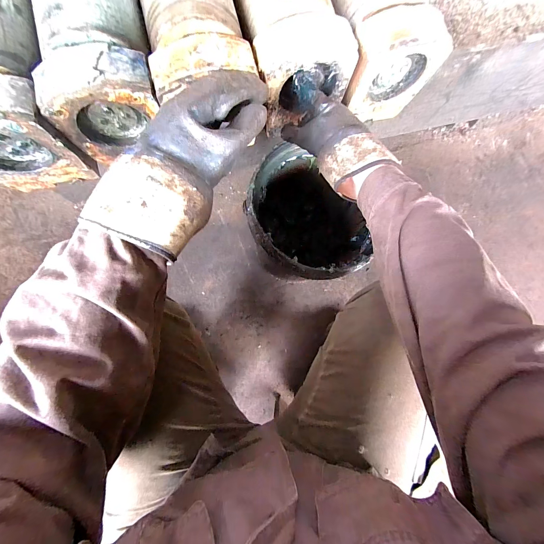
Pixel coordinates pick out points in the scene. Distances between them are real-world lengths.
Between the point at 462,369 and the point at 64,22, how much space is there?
622 millimetres

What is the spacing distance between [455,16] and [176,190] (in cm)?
108.0

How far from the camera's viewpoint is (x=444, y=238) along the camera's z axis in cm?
27.3

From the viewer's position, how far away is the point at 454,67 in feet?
2.080

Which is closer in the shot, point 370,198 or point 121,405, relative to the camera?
point 121,405

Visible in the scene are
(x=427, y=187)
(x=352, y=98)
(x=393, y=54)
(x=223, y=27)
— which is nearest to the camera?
(x=223, y=27)

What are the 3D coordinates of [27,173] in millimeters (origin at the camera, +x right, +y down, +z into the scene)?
(-424, -171, 451)

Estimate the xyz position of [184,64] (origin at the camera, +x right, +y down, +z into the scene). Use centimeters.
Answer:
(-12.4, -29.5, 37.0)

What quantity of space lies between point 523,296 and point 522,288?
3.0cm

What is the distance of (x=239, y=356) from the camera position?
788 millimetres

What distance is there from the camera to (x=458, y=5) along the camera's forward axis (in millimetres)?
779

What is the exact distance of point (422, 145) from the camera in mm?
953

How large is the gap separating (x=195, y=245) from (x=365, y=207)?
0.586 metres

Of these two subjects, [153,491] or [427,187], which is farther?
[427,187]

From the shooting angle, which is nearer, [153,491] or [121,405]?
[121,405]

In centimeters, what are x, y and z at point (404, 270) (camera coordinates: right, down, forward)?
(15.5, -0.2, 30.4)

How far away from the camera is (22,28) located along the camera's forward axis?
383 millimetres

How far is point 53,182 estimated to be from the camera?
49.1 centimetres

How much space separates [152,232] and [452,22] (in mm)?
1100

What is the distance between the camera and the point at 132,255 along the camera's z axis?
23.5 cm

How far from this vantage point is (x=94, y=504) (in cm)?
23.0

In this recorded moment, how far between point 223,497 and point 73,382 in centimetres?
16.4

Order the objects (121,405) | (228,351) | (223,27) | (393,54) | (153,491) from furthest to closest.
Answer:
(228,351) > (393,54) > (223,27) > (153,491) > (121,405)
